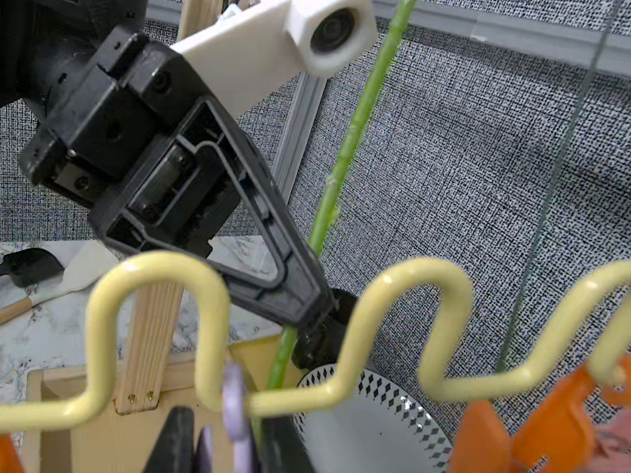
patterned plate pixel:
(376, 449)
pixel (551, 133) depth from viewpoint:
516 mm
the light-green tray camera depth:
Light-green tray not visible
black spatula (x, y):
(18, 271)
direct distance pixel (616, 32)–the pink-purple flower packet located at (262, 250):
Pink-purple flower packet not visible
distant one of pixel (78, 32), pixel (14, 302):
Pixel (14, 302)
